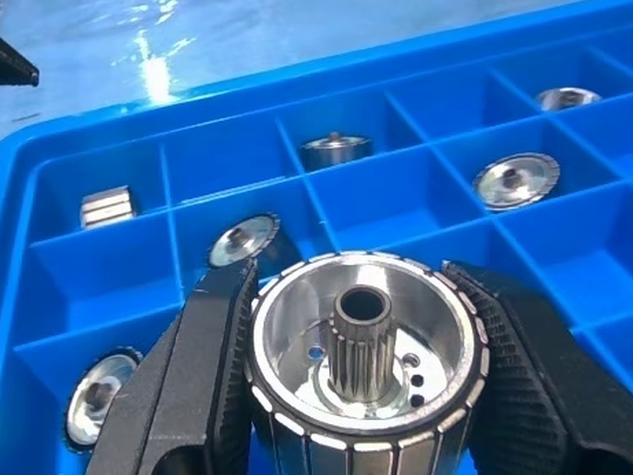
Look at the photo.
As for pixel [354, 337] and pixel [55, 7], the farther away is pixel [55, 7].
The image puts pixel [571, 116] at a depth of 23.2 centimeters.
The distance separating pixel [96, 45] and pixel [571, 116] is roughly 37.9 centimeters.
